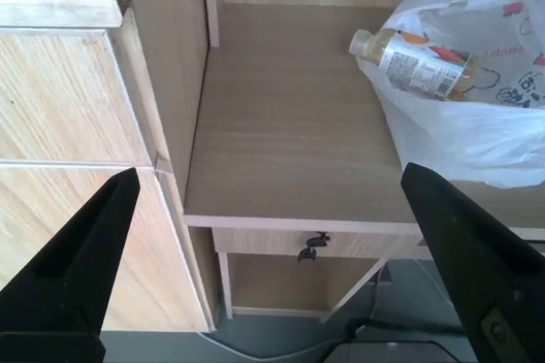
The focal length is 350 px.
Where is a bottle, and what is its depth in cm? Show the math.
Position in the image: (430, 68)
Opposite edges: (352, 39), (471, 84)
Apparent span = sqrt((471 - 352)^2 + (84 - 39)^2) = 127 px
Physical span ≈ 17.3 cm
Depth = focal length * physical span / apparent span = 350 * 17.3 / 127 = 47.7 cm
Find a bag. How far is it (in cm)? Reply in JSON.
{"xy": [490, 139], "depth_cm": 34.4}
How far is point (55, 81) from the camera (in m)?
0.226
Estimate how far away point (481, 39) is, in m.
0.511
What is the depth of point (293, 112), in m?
0.484
